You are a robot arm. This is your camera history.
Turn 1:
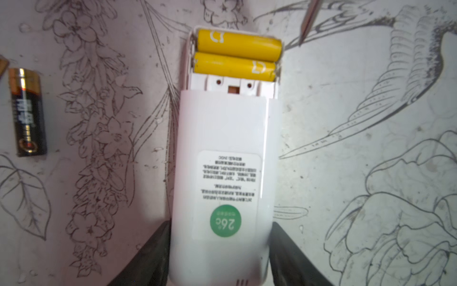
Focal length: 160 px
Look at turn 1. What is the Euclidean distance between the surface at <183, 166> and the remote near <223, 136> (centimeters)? 2.3 cm
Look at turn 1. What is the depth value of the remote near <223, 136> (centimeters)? 7.8 cm
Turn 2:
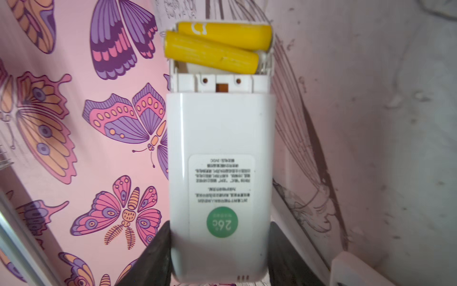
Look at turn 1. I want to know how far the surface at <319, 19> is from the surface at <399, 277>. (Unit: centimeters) 16.3 cm
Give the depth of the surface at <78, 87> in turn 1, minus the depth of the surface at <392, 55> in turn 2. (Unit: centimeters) 3.1 cm
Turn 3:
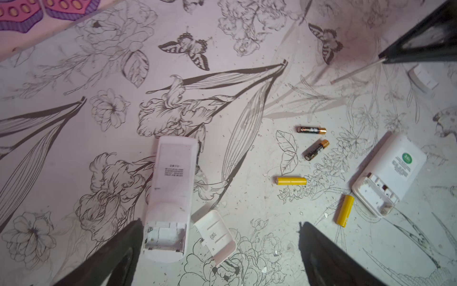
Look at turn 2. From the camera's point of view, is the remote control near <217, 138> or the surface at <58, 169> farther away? the surface at <58, 169>
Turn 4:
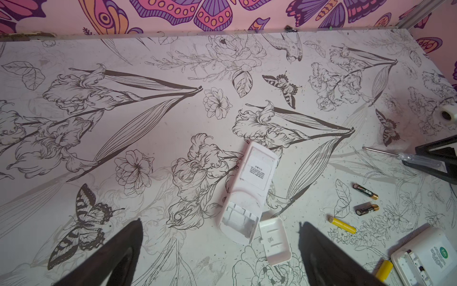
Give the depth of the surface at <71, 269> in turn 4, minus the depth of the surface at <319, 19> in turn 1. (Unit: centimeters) 9.3 cm
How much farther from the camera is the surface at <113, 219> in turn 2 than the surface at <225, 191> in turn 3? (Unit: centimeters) 19.3 cm
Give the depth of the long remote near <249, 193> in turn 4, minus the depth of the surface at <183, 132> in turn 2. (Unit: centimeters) 17.1 cm
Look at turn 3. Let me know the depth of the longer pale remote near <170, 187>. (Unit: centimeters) 21.2 cm
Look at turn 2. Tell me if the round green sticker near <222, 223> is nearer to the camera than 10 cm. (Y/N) Y
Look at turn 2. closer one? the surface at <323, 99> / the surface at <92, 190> the surface at <323, 99>
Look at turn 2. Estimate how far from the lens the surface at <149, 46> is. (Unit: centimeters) 39.3 cm
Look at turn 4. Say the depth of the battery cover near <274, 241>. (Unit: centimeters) 24.4 cm
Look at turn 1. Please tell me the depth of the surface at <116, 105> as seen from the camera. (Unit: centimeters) 9.4 cm
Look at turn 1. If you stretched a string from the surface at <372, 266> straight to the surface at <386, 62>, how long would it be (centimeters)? 12.2 cm
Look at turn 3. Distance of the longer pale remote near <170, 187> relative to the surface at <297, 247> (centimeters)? 18.7 cm
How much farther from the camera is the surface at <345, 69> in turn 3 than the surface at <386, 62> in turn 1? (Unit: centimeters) 19.8 cm
